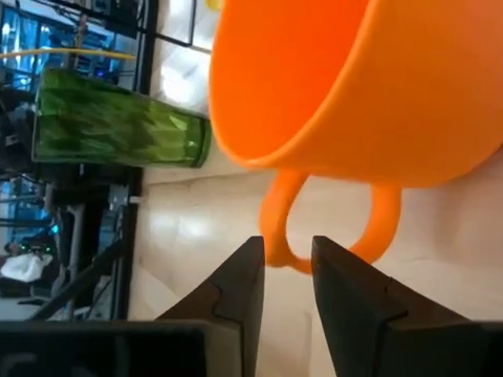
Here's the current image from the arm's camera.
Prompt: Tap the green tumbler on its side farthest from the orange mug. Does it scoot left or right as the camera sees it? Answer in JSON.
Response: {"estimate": "right"}

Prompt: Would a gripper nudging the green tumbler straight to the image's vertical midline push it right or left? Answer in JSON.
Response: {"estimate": "right"}

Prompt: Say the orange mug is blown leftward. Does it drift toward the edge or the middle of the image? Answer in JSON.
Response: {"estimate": "the middle"}

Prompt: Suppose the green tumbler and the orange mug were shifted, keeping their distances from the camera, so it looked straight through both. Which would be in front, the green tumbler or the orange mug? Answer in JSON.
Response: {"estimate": "the orange mug"}

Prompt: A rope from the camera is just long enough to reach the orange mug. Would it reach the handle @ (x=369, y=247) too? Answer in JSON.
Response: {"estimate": "no"}

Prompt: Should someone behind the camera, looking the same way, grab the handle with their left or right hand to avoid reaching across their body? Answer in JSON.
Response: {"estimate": "right"}

